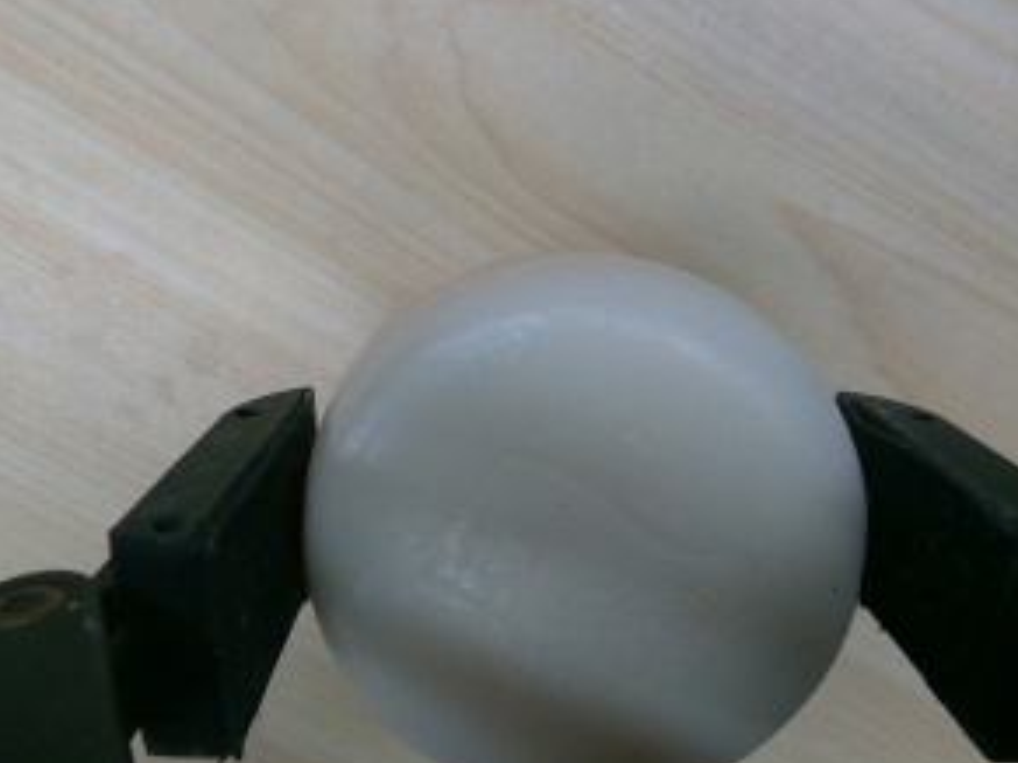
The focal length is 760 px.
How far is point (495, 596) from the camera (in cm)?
8.1
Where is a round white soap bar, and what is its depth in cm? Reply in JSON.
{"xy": [585, 519], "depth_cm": 7.8}
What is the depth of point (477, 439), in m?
0.078
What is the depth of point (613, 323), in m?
0.077
